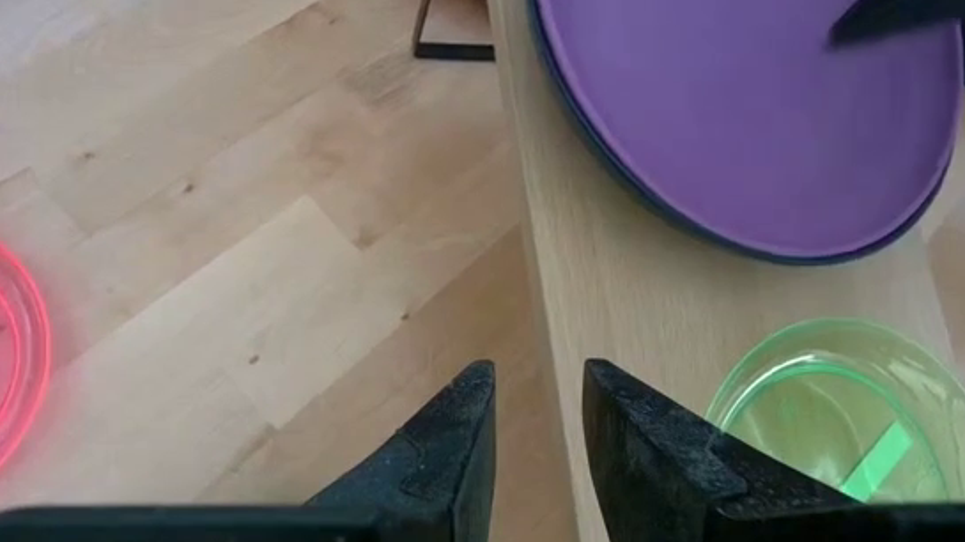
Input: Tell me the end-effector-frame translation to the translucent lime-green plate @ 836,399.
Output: 5 in right, 3 in down, 4 in forward.
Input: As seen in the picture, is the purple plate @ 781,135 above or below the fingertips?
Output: Above.
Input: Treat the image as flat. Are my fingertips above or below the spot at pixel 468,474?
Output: Above.
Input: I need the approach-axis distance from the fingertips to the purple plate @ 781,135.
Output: Approximately 6 in.
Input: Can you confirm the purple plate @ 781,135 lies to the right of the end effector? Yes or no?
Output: yes
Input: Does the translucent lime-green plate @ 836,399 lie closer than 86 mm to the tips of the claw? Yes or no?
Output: no
